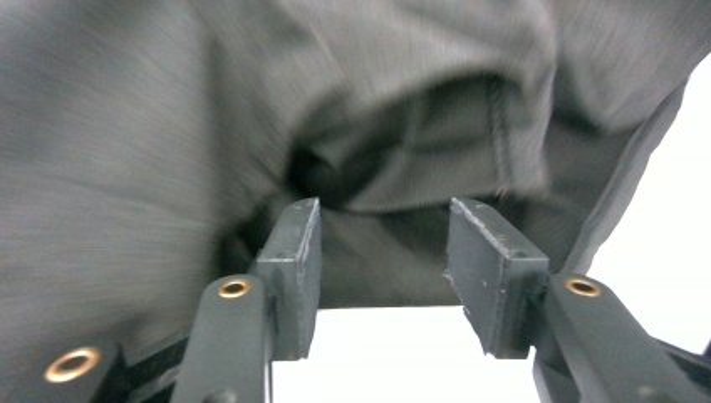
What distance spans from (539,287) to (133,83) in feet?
0.410

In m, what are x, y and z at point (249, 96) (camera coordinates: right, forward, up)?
(-0.040, 0.137, 0.039)

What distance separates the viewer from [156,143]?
0.117m

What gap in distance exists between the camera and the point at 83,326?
0.333ft

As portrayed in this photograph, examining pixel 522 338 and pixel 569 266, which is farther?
pixel 569 266

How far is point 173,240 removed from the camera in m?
0.123

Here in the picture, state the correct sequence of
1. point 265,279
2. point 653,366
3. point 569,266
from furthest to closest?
point 569,266
point 265,279
point 653,366

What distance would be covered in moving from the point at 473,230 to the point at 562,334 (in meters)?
0.031

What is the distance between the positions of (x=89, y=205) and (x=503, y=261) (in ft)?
0.374

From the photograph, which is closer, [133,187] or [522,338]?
[522,338]

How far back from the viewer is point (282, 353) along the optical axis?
0.075 m

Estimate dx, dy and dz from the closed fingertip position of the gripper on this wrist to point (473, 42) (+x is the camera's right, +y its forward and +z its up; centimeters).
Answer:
(3.3, 2.0, 6.5)

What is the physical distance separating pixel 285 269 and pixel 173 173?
7.1 centimetres

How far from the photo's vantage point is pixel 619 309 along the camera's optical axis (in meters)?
0.062

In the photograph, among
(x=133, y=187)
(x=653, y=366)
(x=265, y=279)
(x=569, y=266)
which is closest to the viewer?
(x=653, y=366)

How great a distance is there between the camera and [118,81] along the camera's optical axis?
11.0 cm

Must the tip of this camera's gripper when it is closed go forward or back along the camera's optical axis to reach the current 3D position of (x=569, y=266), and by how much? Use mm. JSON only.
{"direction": "forward", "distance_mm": 53}

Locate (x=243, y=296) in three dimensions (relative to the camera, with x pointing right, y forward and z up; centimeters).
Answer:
(-2.0, 6.7, -1.8)

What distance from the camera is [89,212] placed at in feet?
0.350

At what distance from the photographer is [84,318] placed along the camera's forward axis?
102mm

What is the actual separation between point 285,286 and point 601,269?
159 millimetres

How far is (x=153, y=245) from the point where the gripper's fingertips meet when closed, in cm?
7.7

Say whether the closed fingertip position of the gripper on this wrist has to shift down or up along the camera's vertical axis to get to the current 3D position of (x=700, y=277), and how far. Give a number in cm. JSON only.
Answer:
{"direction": "down", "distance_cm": 2.9}

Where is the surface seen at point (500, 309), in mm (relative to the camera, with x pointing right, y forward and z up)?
(30, 74, -22)

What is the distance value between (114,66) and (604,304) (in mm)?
138

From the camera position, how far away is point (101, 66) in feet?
0.351
